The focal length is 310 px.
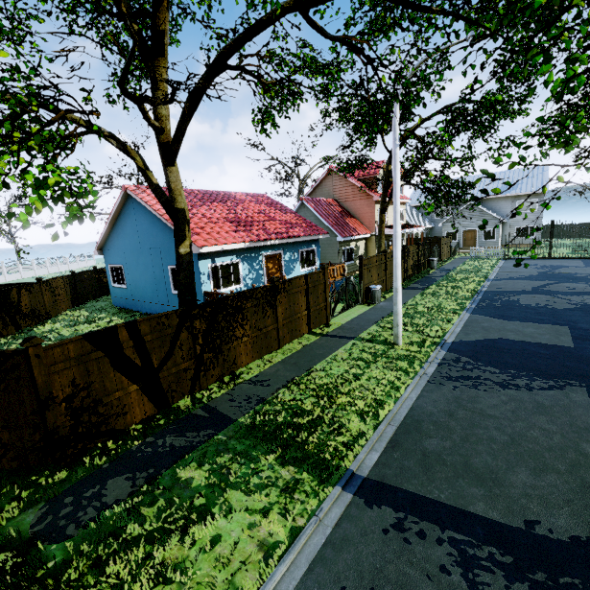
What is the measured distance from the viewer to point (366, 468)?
568 centimetres

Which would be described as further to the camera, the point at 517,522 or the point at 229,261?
the point at 229,261

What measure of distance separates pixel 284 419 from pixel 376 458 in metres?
2.15

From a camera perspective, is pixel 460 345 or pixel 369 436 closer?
pixel 369 436

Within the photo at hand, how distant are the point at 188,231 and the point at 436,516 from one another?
330 inches

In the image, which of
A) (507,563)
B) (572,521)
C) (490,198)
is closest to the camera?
(507,563)

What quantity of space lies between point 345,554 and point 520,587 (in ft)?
6.72

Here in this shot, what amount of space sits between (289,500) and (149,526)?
2.19 meters

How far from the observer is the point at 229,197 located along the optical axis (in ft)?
64.5

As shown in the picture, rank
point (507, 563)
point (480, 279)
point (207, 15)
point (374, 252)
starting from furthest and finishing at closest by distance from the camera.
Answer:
1. point (374, 252)
2. point (480, 279)
3. point (207, 15)
4. point (507, 563)

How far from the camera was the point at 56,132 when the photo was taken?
5.19 meters

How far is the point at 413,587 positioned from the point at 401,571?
0.67 ft

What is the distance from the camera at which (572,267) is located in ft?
77.6

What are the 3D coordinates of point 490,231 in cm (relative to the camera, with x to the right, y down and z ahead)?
(2289, -743, 3612)

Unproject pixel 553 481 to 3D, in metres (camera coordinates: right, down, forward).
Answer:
(4.23, 3.05, 5.12)

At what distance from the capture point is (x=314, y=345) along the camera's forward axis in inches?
447

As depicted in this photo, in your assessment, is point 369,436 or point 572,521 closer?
point 572,521

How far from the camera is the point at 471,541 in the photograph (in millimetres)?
4266

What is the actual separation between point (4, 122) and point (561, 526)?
32.1ft

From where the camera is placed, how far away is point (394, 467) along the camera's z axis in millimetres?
5639

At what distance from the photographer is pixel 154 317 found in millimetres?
7332

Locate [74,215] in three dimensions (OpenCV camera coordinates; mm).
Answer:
(-3211, -1160, 4415)

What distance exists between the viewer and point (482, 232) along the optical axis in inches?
1441
